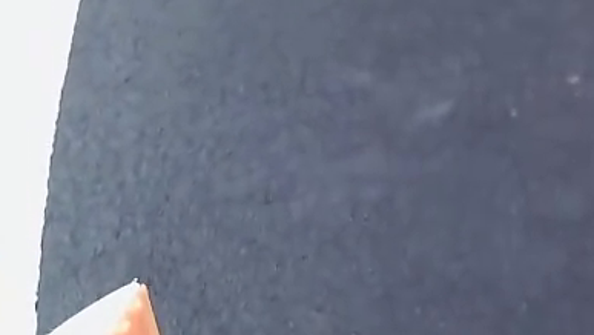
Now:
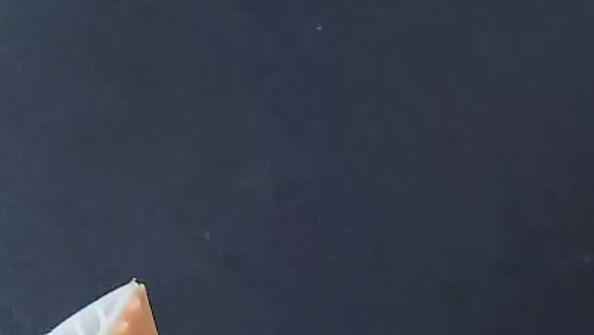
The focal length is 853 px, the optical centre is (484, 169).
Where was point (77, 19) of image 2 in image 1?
out of view
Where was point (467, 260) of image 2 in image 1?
out of view
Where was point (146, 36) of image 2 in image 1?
out of view
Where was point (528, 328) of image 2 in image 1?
out of view
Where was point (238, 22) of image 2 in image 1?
out of view
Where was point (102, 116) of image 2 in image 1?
out of view
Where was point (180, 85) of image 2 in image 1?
out of view
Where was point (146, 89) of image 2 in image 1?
out of view
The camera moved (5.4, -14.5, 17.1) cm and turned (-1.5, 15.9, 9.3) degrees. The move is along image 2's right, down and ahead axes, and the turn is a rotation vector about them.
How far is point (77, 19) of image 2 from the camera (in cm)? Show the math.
Same point in image 1: out of view, so can't triangulate
Estimated depth ≈ 32.8 cm
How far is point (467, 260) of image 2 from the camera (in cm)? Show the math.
Same point in image 1: out of view, so can't triangulate
Estimated depth ≈ 29.2 cm
